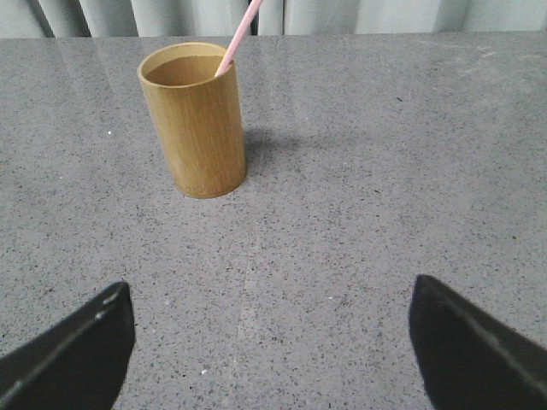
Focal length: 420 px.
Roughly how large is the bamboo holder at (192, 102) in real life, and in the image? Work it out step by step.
True size ≈ 14.7 cm
Edge pixels: (177, 45), (226, 193)
Size in pixels = √((226 - 177)² + (193 - 45)²) = 156 px
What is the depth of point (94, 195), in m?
0.440
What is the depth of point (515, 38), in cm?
63.8
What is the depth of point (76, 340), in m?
0.084
